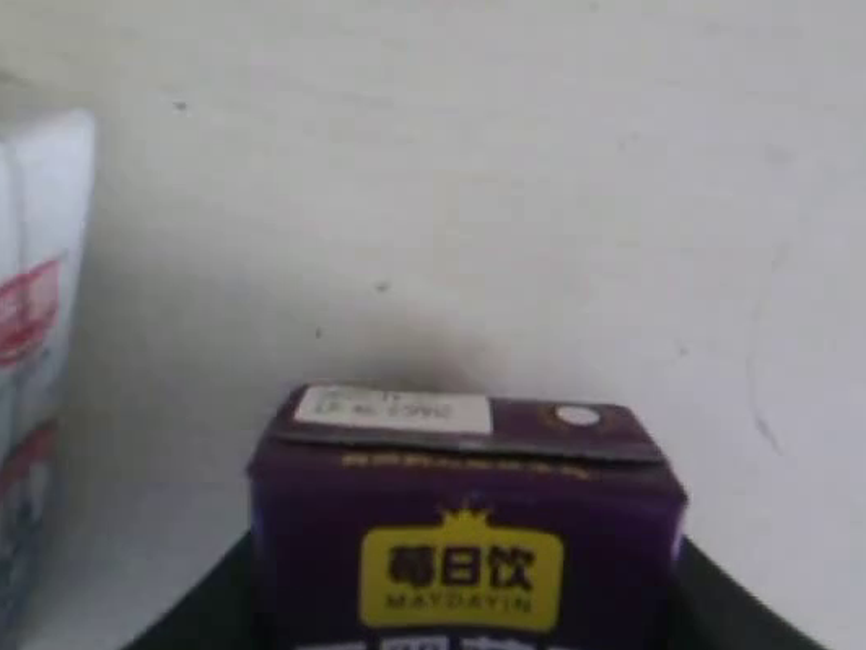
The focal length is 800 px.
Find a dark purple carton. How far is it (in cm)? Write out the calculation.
Position in the image: (467, 624)
Opposite edges: (258, 576), (668, 576)
Size in the image = 668 − 258 = 410 px
True size ≈ 4.4 cm
Depth = focal length × true size ÷ size in the image = 800 × 4.4 ÷ 410 = 8.6 cm
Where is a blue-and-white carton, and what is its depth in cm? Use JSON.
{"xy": [4, 396], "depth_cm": 9.4}
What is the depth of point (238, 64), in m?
0.11
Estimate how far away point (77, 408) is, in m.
0.13
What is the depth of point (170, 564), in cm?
13.6
